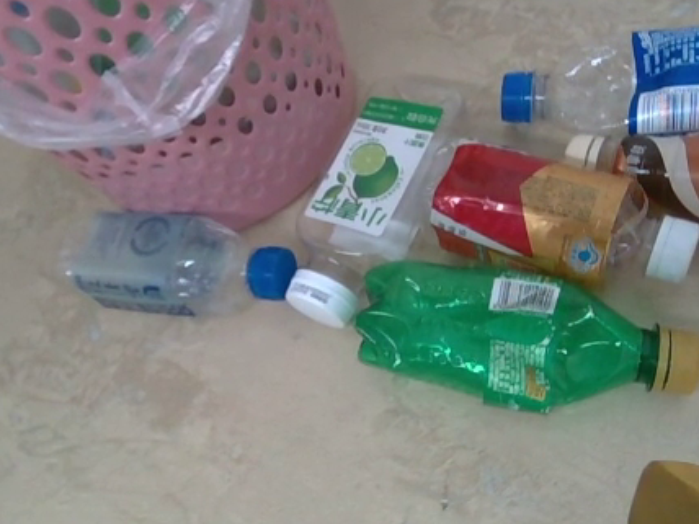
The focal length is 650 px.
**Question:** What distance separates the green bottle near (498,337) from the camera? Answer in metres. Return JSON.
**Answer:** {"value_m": 0.322}

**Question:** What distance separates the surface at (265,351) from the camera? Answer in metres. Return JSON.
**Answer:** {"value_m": 0.394}

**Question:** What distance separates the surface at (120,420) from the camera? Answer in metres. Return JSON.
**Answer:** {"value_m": 0.401}

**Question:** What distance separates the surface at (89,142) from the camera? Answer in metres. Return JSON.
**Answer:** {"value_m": 0.304}

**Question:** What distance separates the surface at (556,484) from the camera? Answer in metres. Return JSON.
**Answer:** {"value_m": 0.314}

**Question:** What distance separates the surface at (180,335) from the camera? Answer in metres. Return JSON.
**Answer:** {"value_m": 0.418}

